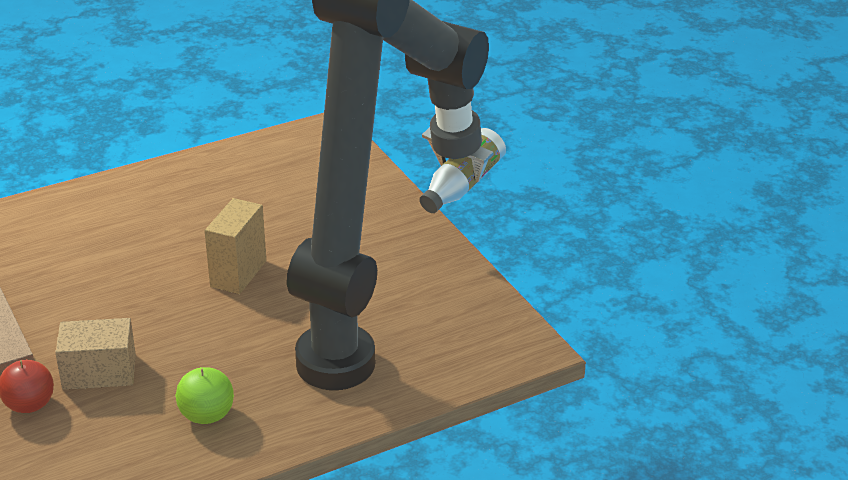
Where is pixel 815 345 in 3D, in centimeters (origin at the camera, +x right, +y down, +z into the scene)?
(77.1, 20.8, 290.1)

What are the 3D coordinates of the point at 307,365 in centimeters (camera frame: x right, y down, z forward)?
(-14.2, 15.3, 179.7)

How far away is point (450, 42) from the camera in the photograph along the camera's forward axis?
1807 millimetres

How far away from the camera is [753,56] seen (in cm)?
385.6

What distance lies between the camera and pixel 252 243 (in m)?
1.965

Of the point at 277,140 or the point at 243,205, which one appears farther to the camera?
the point at 277,140

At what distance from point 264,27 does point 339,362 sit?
2314 mm

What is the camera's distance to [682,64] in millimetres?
3819

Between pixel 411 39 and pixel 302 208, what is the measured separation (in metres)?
0.478

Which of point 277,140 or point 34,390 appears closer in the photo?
point 34,390

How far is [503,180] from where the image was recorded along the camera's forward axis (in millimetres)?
3372

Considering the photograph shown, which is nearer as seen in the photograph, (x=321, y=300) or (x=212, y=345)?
(x=321, y=300)

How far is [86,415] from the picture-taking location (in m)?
1.770

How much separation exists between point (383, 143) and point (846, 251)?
1.088 m

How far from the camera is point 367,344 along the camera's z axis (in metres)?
1.826

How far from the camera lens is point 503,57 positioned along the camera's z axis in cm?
384.4

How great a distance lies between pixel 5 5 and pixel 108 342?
253.0 cm
